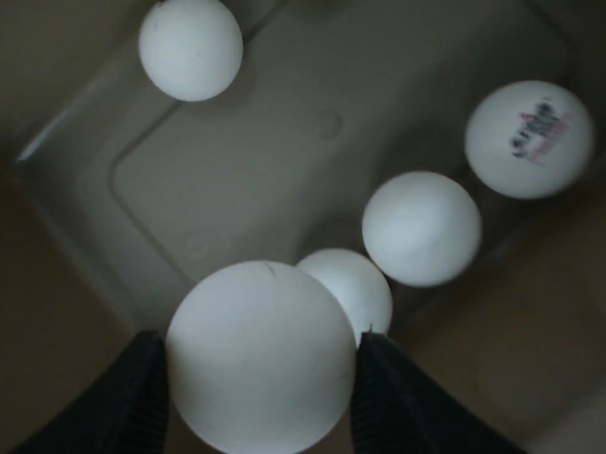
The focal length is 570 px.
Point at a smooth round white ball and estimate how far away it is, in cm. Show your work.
Pixel: (531, 127)
Endpoints: (530, 81), (530, 198)
Span in the image = 198 - 81 = 117 px
Physical span ≈ 4.1 cm
Distance from the camera = focal length * physical span / span in the image = 570 * 4.1 / 117 = 20.0 cm
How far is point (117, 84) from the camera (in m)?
0.25
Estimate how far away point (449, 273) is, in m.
0.20
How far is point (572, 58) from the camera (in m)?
0.22
